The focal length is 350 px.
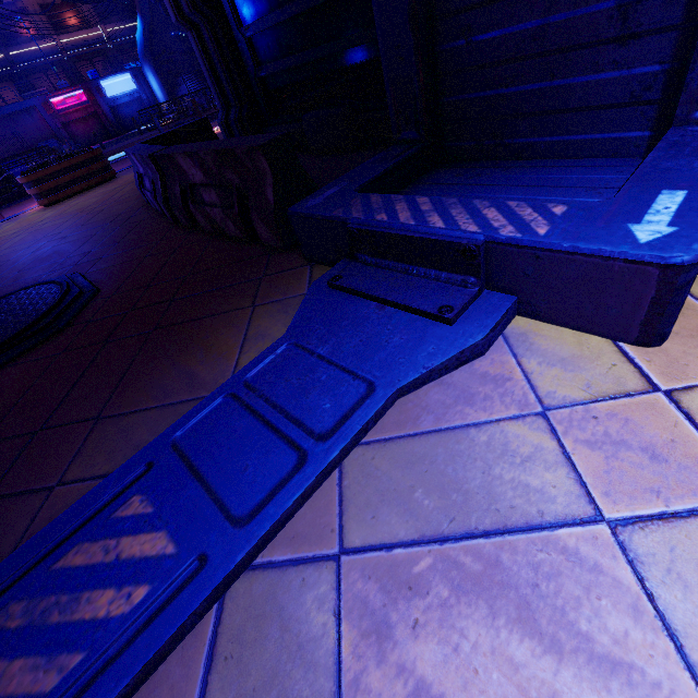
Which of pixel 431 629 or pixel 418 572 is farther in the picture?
pixel 418 572

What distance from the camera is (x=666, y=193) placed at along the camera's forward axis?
1.59 metres

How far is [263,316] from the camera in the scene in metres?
2.56

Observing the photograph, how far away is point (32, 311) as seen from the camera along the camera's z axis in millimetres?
3613

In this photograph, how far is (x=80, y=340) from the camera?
10.0 ft

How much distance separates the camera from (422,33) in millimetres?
2725

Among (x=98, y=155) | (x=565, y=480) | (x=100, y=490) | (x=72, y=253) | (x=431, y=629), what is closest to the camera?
(x=431, y=629)

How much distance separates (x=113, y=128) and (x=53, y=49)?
9.21 meters

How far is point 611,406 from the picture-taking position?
1.39 meters

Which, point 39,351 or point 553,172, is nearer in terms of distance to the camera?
point 553,172

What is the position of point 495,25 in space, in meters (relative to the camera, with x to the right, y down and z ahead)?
(1.05, -2.32, 2.51)

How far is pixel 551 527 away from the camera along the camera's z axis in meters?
1.14

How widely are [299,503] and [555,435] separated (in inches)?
41.0

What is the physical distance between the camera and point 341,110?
5180mm

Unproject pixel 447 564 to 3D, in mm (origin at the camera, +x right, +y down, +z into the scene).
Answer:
(323, 705, 1142)

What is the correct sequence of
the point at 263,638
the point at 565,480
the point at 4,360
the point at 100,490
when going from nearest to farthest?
the point at 263,638
the point at 565,480
the point at 100,490
the point at 4,360

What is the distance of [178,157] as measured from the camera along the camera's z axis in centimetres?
396

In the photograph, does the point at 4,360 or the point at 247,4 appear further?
the point at 247,4

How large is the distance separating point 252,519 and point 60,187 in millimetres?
12489

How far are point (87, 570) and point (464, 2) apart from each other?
4.05 meters

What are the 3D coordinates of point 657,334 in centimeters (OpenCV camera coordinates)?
(131, -6, 148)

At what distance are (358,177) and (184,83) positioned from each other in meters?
45.9

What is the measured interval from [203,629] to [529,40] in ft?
12.4
